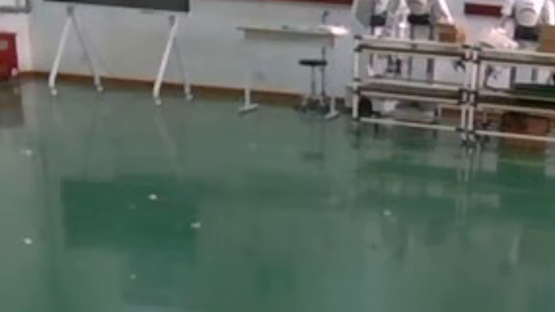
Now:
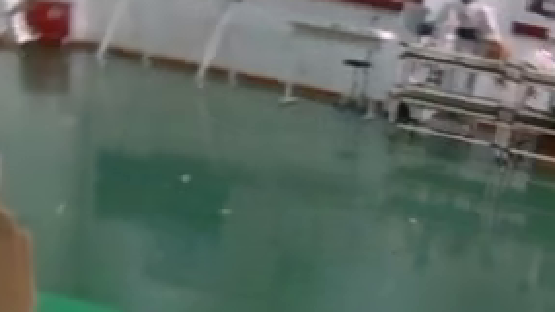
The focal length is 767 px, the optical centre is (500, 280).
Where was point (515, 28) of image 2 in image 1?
[467, 9]
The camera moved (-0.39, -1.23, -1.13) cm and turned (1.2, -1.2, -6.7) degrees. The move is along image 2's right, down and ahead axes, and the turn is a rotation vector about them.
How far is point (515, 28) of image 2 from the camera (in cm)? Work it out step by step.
Same point in image 1: (467, 9)
Lens distortion: small
With the camera's turn undone = (467, 9) rotated by (-1.2, 1.2, 6.7) degrees = (514, 26)
Shift in y = 26 - 28 = -2 px, too small to triangulate
Estimated depth ≈ 624.8 cm
